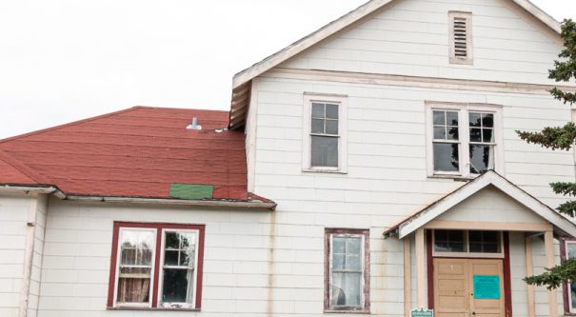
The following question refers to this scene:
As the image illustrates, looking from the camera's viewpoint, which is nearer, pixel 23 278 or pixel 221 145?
pixel 23 278

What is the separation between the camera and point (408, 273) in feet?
58.5

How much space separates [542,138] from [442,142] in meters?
3.61

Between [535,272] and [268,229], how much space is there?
548cm

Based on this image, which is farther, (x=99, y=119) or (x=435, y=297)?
(x=99, y=119)

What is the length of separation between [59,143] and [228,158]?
347 centimetres

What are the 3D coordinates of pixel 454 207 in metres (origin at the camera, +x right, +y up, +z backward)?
(3.19, -0.94, -16.86)

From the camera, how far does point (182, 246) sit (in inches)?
711

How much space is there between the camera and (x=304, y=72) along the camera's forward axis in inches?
739

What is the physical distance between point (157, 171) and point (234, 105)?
246cm

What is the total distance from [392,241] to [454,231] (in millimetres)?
1274

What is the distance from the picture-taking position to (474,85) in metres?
18.9

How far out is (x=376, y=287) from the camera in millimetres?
17917

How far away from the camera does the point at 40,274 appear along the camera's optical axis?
17.5 m

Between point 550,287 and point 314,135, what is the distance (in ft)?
19.6

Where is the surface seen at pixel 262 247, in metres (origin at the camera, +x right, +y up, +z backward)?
(-0.45, -1.72, -18.01)

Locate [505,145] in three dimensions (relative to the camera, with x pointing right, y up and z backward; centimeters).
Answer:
(464, 26, -1864)

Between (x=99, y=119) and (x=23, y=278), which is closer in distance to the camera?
(x=23, y=278)

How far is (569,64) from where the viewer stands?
1484 cm

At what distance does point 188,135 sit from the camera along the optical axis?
20.9 meters

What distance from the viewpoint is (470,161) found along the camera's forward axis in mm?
18635
